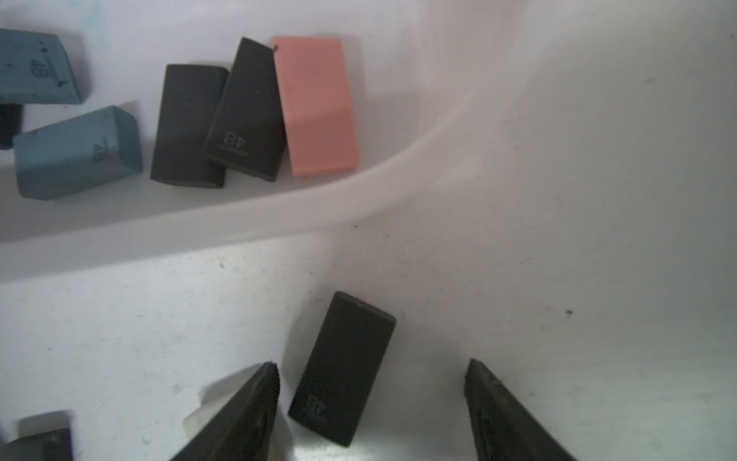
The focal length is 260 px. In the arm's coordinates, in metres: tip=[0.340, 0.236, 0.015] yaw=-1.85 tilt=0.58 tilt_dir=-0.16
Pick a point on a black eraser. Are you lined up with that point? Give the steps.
Black eraser: at (342, 359)
Where the gripper would land: (370, 375)
Gap right in the picture ~ -0.010 m
Gap up in the picture ~ 0.005 m
Picture right, in the arm's axes = (cos(yaw), sin(yaw)) = (cos(-1.85), sin(-1.85)) = (-0.276, -0.961)
Picture up, in the arm's axes = (-sin(yaw), cos(yaw)) = (0.961, -0.276)
Move = gap right * picture right + gap up * picture up = -0.010 * (-0.276, -0.961) + 0.005 * (0.961, -0.276) = (0.008, 0.008) m
New position = tip + move = (0.340, 0.236) + (0.008, 0.008) = (0.348, 0.244) m
Length of the move = sqrt(0.008**2 + 0.008**2) = 0.011 m
Lined up (within 0.02 m)? 0.011 < 0.02, so yes
